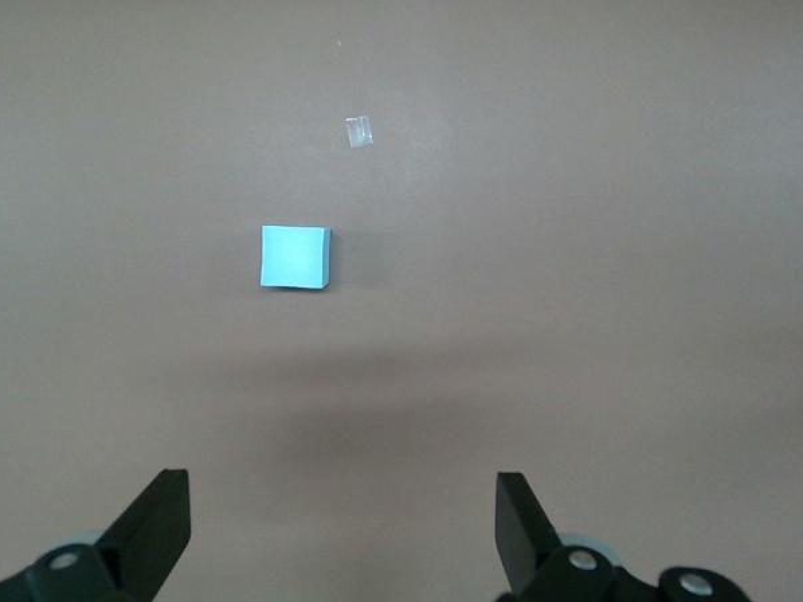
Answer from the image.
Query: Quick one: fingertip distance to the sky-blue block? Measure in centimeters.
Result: 38.1 cm
